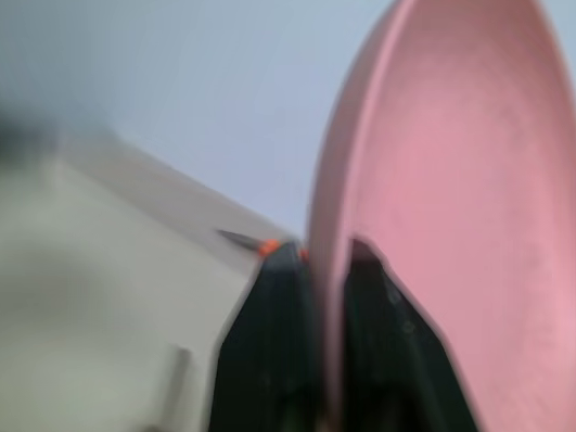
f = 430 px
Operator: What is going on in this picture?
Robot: Dark gripper fingers appear to be holding a pink, plate-like object up close, with a blurry pale surface and a light bluish wall behind it.
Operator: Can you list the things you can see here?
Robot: A pink plate-like object, dark gripper fingers, a small orange and dark pointed item, a blurry grey stick-like shape, a pale surface and a light bluish wall.
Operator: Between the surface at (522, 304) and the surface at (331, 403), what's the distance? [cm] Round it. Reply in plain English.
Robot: As the crow flies, the surface at (522, 304) to the surface at (331, 403) is 16cm.
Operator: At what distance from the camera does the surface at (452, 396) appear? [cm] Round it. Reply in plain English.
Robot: The surface at (452, 396) is at a depth of 6cm.
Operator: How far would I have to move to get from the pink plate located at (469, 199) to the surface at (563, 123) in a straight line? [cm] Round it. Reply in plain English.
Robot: In the real scene, the pink plate located at (469, 199) and the surface at (563, 123) are separated by 6cm, point to point.
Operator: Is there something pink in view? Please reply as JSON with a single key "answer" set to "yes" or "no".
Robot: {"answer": "yes"}
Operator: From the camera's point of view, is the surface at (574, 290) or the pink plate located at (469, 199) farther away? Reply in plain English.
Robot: Between the pink plate located at (469, 199) and the surface at (574, 290), the greater distance from the camera belongs to the surface at (574, 290).
